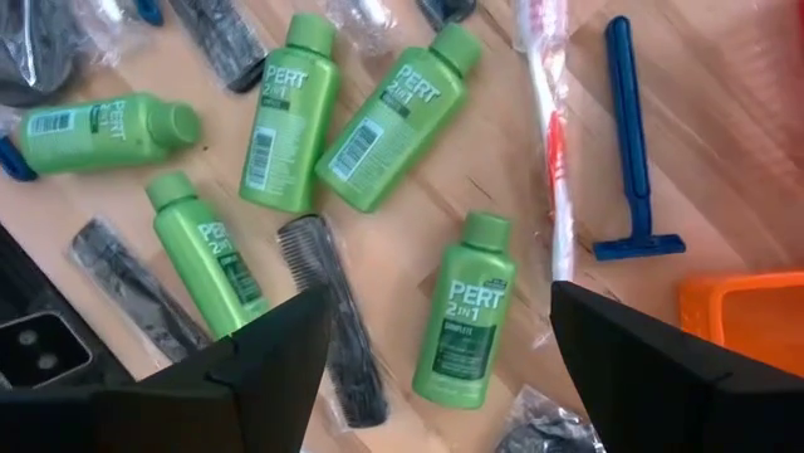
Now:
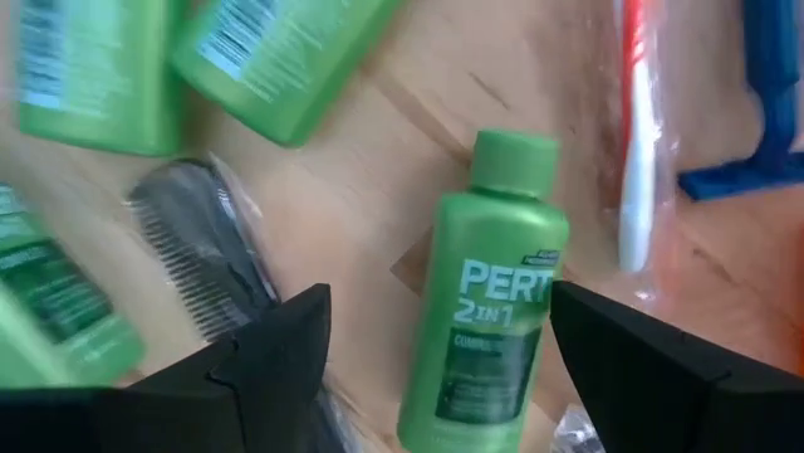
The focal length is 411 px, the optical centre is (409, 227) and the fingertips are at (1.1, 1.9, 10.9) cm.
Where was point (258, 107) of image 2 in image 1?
[353, 195]
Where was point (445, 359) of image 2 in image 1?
[439, 335]
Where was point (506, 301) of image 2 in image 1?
[474, 305]
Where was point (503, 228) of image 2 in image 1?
[478, 266]
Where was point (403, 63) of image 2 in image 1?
[431, 172]
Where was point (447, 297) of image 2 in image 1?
[443, 300]
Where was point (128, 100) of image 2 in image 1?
[292, 186]
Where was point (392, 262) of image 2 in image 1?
[419, 281]
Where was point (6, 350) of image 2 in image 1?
[221, 305]
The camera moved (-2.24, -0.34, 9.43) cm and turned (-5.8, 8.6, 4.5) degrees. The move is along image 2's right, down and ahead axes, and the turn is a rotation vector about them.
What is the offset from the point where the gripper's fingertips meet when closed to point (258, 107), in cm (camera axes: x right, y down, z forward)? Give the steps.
Match in image 1: (353, 195)
Lens distortion: small
Corrected for the turn = (353, 195) rotated by (5.8, -8.6, -4.5) degrees = (283, 158)
Parallax in y = 158 - 107 = 51 px
Pixels from centre = 158 - 227 = -69 px
Depth = (focal length * move down - pixels from centre * move ahead) / parallax = (411 * (-0.34) - (-69) * 9.43) / 51 = (-139.74 - (-650.67)) / 51 = 510.93 / 51 = 10.0 cm
Right of the camera = (x - centre x) * depth / focal length = (258 - 409) * 10.0 / 411 = -3.7 cm
Down from the camera = (y - centre y) * depth / focal length = (107 - 227) * 10.0 / 411 = -2.9 cm
From the fingertips = (right, down, depth) - fingertips = (-3.7, -2.9, 10.0) - (1.1, 1.9, 10.9) = (-4.8, -4.8, -0.9) cm
Between the fingers? no
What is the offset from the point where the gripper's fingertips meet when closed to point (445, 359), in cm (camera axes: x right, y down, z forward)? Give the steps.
Match in image 1: (439, 335)
Lens distortion: small
Corrected for the turn = (439, 335) rotated by (5.8, -8.6, -4.5) degrees = (384, 291)
Parallax in y = 291 - 359 = -68 px
Pixels from centre = 291 - 227 = 64 px
Depth = (focal length * move down - pixels from centre * move ahead) / parallax = (411 * (-0.34) - 64 * 9.43) / (-68) = (-139.74 - 603.52) / (-68) = -743.26 / (-68) = 10.9 cm
Right of the camera = (x - centre x) * depth / focal length = (445 - 409) * 10.9 / 411 = 1.0 cm
Down from the camera = (y - centre y) * depth / focal length = (359 - 227) * 10.9 / 411 = 3.5 cm
From the fingertips = (right, down, depth) - fingertips = (1.0, 3.5, 10.9) - (1.1, 1.9, 10.9) = (-0.1, 1.6, 0.0) cm
Between the fingers? maybe
